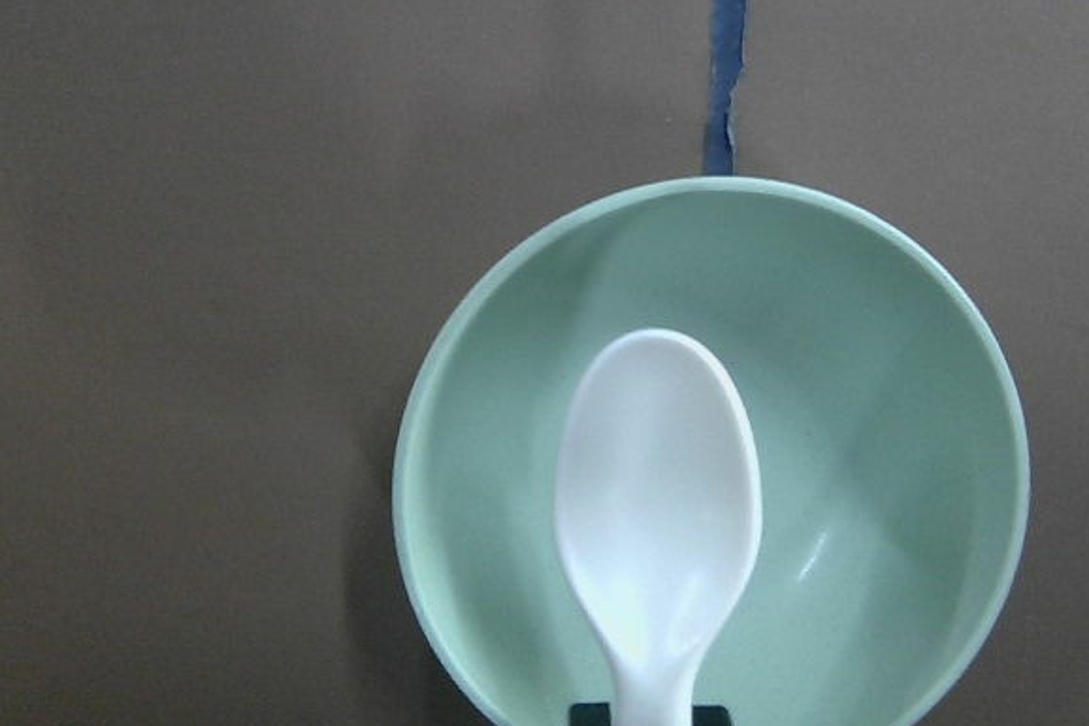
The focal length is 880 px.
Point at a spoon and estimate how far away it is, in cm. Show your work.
Pixel: (658, 483)
Endpoints: (556, 533), (760, 533)
Span in the image = 760 - 556 = 204 px
Actual span: about 3.8 cm
Depth = focal length * actual span / span in the image = 880 * 3.8 / 204 = 16.4 cm
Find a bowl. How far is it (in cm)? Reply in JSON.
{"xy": [890, 396], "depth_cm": 21.8}
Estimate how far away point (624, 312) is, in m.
0.224
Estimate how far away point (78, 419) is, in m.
0.236
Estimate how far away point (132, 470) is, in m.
0.237
